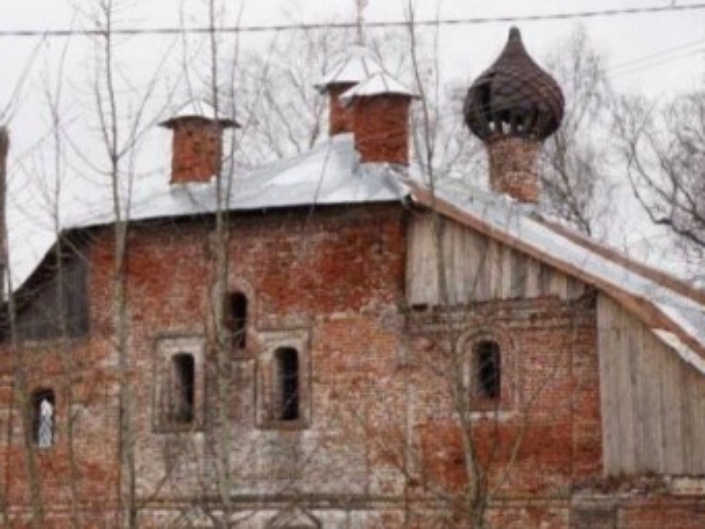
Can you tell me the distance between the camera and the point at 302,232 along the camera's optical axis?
1898cm

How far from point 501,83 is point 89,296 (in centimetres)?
634

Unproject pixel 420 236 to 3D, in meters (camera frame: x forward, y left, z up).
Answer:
(18.50, -0.75, 0.31)

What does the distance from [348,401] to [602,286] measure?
3.23 metres

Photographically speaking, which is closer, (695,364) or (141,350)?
(695,364)

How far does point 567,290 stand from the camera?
58.1ft

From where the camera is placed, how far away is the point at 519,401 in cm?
1777

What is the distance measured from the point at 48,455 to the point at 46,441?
602 mm

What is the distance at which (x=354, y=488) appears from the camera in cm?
1845

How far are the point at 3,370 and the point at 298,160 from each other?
177 inches

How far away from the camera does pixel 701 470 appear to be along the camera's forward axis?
1664cm

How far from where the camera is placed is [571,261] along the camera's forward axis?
705 inches

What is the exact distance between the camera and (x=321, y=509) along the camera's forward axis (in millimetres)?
18565

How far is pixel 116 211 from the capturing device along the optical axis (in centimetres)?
1533

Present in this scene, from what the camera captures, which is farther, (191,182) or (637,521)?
(191,182)

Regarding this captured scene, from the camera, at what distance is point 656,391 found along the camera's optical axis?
16.9 meters

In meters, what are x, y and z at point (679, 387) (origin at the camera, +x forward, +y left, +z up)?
(16.79, -3.27, -1.23)

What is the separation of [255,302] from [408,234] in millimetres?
1958

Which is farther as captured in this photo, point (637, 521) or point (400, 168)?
point (400, 168)

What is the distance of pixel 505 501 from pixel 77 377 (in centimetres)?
552

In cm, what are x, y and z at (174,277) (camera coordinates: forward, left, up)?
(1960, 208, -16)
